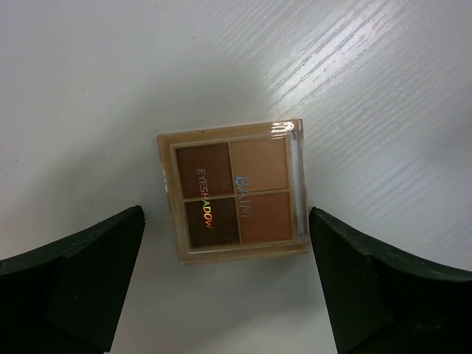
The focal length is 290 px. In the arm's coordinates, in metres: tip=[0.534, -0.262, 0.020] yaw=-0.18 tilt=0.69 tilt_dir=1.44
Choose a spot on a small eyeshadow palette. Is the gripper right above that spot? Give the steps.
Small eyeshadow palette: pixel (232, 191)
Where the gripper would land: (225, 213)
Gap right in the picture ≈ 0.005 m
Gap up in the picture ≈ 0.014 m
Picture right, in the arm's axes = (cos(yaw), sin(yaw)) = (cos(-0.18), sin(-0.18)) = (0.984, -0.179)
Picture up, in the arm's axes = (-sin(yaw), cos(yaw)) = (0.179, 0.984)
Move = gap right × picture right + gap up × picture up = 0.005 × (0.984, -0.179) + 0.014 × (0.179, 0.984) = (0.007, 0.013) m
Target = tip + move = (0.534, -0.262) + (0.007, 0.013) = (0.541, -0.249) m
Distance to move = √(0.007² + 0.013²) = 0.015 m
Lined up (within 0.02 m)? 0.015 < 0.02, so yes
